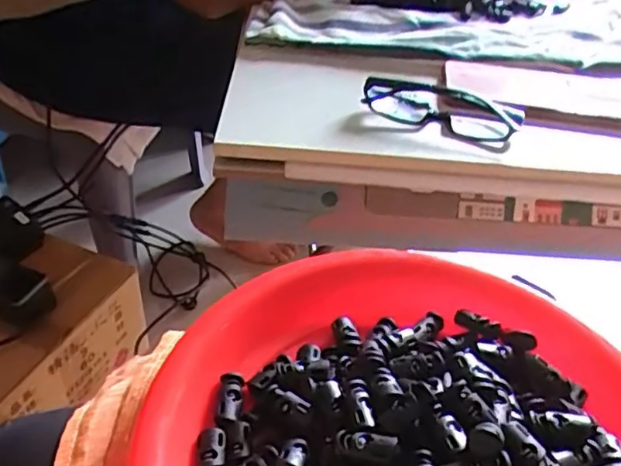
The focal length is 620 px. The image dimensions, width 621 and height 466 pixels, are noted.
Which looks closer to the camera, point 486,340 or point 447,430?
point 447,430

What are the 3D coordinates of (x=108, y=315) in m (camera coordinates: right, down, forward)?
(-0.253, 0.103, 0.771)

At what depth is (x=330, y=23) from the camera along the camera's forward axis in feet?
2.304

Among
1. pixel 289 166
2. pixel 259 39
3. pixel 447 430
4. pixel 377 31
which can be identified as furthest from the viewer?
pixel 377 31

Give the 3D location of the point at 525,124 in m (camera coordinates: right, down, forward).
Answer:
(0.184, -0.093, 0.527)

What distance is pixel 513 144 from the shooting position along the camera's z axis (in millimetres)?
522

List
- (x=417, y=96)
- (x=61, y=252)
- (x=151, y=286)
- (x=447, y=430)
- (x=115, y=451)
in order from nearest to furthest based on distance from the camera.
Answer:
(x=447, y=430)
(x=115, y=451)
(x=417, y=96)
(x=61, y=252)
(x=151, y=286)

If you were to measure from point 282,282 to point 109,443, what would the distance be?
0.127 m

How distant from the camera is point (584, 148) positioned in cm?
53.8

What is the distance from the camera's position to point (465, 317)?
1.205 ft

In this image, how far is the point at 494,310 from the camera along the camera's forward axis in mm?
365

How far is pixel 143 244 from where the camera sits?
102.6cm

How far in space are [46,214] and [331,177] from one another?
0.572m

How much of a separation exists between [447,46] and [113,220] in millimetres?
572

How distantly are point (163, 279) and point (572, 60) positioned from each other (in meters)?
0.734

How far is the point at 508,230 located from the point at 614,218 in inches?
4.29

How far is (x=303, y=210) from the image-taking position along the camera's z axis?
61.1 cm

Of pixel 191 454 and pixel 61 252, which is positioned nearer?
pixel 191 454

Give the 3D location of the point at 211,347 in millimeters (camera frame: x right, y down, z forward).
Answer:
(-52, 60, 321)

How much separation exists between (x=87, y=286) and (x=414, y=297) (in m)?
0.524

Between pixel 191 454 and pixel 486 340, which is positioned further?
pixel 486 340

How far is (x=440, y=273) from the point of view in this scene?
1.240 ft

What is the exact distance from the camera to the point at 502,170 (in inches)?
19.57
